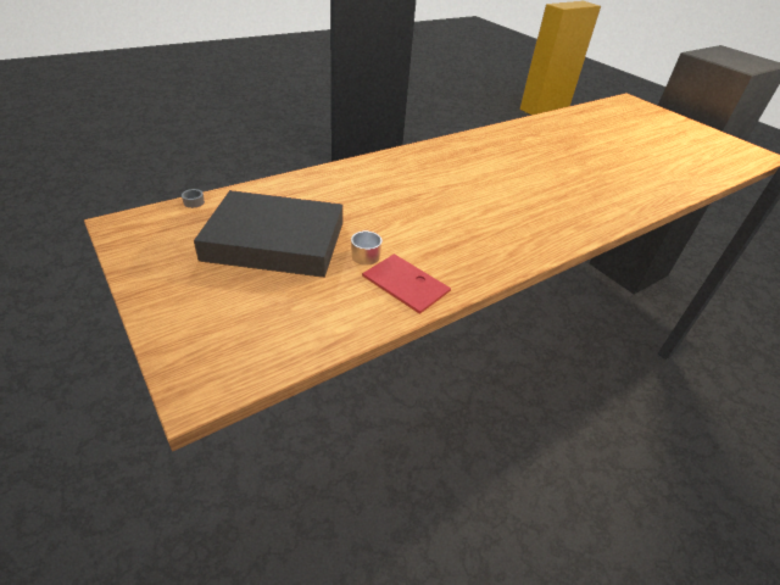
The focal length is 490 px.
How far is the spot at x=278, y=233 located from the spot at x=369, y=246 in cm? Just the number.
19

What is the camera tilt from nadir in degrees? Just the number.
49

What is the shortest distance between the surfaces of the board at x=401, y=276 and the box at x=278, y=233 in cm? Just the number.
7

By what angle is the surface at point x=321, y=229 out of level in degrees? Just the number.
0

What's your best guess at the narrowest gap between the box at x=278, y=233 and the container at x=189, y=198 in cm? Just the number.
7

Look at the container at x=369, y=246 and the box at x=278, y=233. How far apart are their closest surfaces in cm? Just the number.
4

